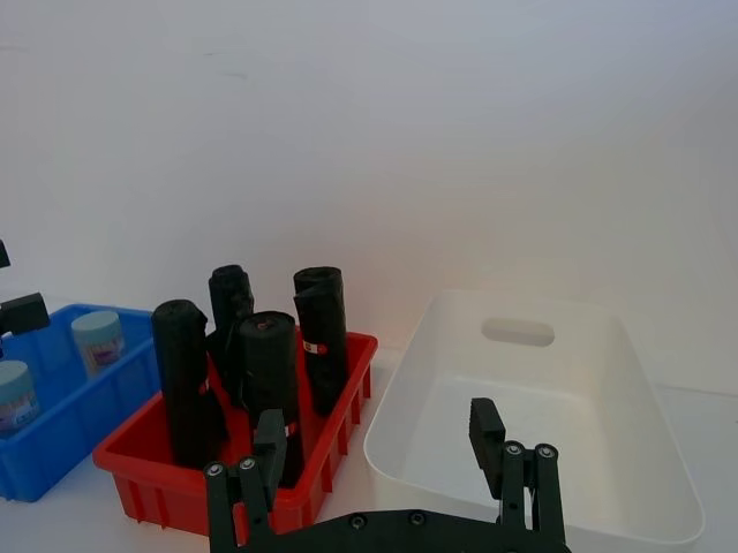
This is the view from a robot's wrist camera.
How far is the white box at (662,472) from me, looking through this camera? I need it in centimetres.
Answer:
29.7 centimetres
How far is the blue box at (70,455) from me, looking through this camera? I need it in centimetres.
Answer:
42.1 centimetres
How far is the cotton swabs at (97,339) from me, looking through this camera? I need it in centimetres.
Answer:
51.5 centimetres
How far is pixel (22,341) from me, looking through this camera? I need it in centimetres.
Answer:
52.7 centimetres
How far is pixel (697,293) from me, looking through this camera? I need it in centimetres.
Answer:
48.5 centimetres
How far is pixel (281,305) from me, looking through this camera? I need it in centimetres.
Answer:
65.2 centimetres
